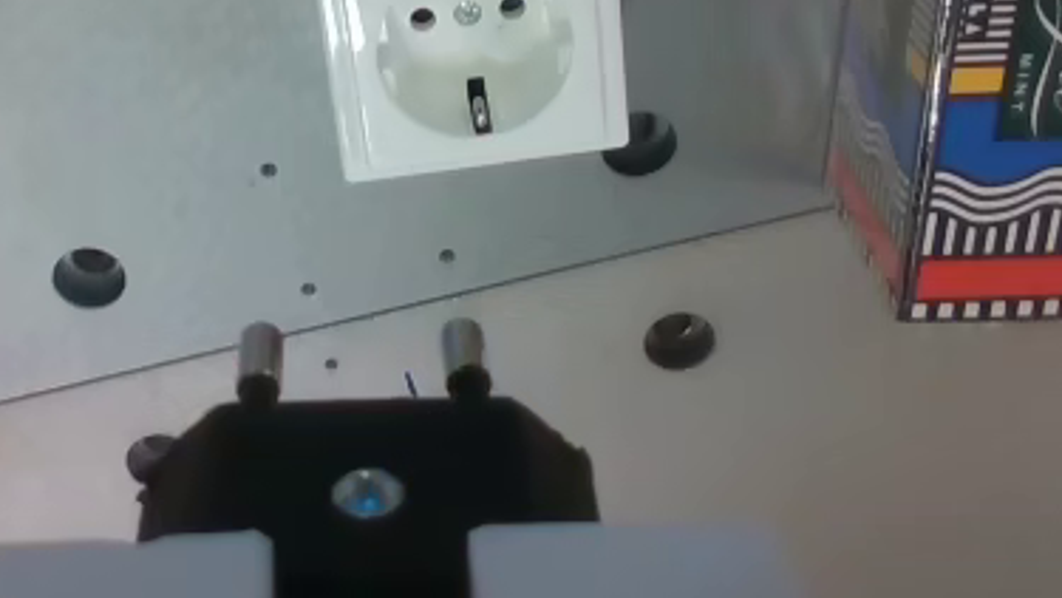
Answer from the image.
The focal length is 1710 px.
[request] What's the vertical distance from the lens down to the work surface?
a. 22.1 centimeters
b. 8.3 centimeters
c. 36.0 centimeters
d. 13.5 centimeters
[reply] c.
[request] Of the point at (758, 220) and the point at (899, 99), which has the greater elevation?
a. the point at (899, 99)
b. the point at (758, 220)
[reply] a.
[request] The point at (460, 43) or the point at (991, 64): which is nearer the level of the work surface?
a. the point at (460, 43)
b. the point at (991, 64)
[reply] a.
